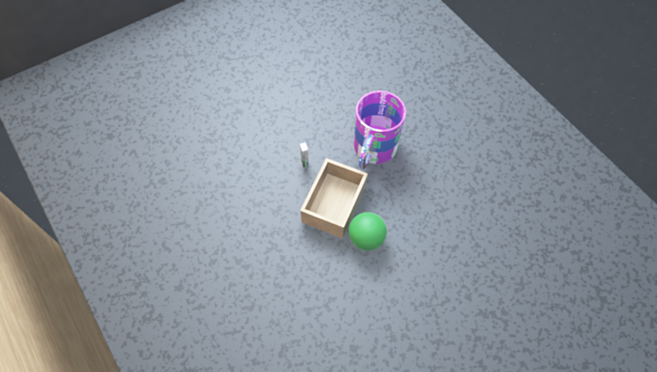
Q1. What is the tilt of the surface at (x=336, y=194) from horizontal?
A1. Approx. 0 degrees.

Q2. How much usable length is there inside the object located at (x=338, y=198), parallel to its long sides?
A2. Approx. 0.090 m.

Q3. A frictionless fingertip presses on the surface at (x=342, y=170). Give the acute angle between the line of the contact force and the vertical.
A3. Approx. 89 degrees.

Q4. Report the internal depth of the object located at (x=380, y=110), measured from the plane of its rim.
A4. Approx. 0.090 m.

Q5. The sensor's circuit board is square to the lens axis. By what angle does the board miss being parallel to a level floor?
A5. Approx. 28 degrees.

